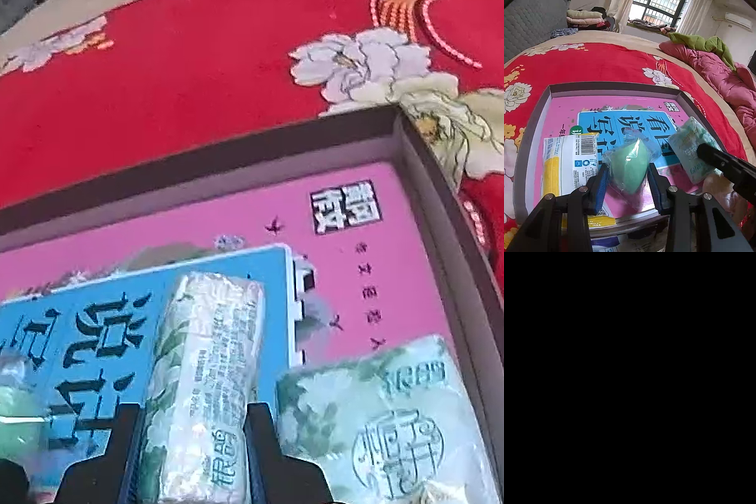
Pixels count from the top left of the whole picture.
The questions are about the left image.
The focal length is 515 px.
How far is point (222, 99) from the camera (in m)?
0.346
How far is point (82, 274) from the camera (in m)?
0.267
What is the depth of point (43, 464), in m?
0.185
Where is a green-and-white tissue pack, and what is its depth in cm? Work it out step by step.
Pixel: (207, 382)
Edges: (144, 427), (244, 435)
Span in the image = √((244 - 144)² + (435 - 427)²) = 100 px
Actual span ≈ 2.1 cm
Distance = focal length × actual span / span in the image = 515 × 2.1 / 100 = 10.8 cm
